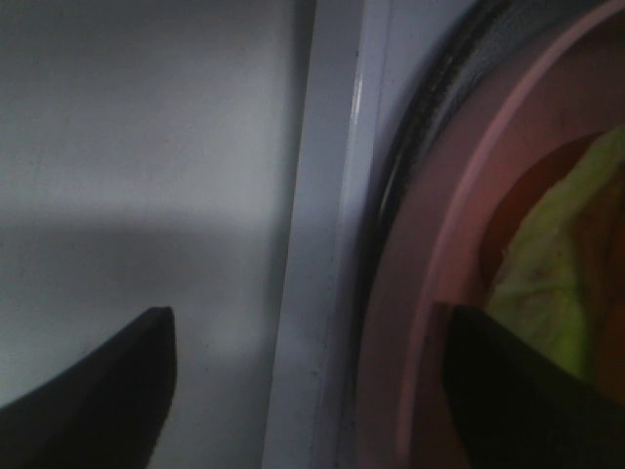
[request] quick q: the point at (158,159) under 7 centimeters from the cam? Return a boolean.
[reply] false
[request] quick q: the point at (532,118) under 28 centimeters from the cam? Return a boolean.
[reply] true
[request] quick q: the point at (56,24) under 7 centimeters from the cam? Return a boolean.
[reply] false
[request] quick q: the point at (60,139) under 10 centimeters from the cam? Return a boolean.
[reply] false
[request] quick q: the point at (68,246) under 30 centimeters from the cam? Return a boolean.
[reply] true
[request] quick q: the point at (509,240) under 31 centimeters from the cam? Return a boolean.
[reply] true
